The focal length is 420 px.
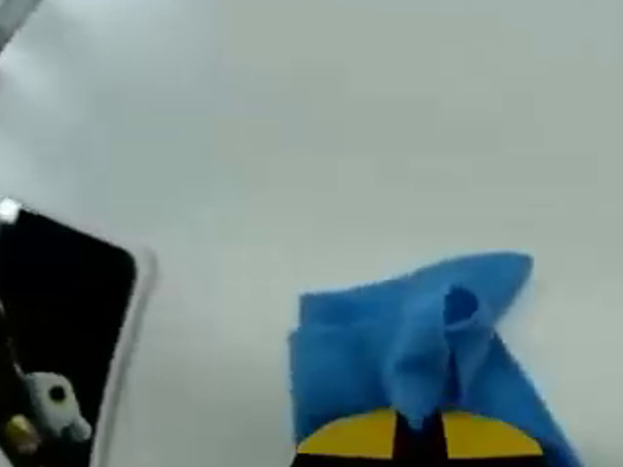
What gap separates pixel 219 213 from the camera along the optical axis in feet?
0.609

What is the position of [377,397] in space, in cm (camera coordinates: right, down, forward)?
(1.7, 4.6, 11.0)

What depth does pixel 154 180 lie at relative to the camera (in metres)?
0.213

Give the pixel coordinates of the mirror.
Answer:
(42,355)

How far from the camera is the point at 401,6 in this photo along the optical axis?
0.203m

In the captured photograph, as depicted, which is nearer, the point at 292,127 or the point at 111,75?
the point at 292,127

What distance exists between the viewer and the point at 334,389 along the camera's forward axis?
119mm

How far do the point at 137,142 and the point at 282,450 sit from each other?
7.47 inches

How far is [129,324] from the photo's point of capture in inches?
6.96

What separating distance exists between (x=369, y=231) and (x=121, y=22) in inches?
13.73

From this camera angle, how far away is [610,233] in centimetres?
11.9

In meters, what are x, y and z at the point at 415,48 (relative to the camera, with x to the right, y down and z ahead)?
(0.048, -0.091, 0.185)

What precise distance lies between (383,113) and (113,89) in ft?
0.724

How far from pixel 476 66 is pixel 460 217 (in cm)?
7.8

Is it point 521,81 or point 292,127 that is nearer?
point 521,81

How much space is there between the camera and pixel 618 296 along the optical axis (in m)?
0.111

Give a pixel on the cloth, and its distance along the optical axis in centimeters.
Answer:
(416,355), 10.3 centimeters

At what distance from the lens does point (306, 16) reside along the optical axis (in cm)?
22.6
